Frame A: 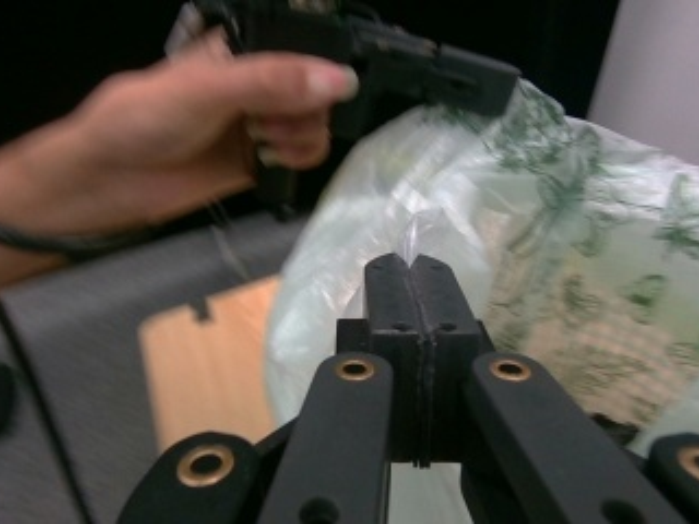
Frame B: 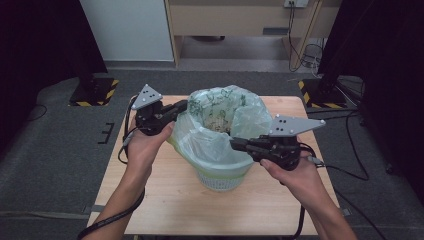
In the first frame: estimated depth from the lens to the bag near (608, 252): 26 cm
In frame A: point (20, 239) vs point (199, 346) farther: point (199, 346)
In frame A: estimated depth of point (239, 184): 27 cm
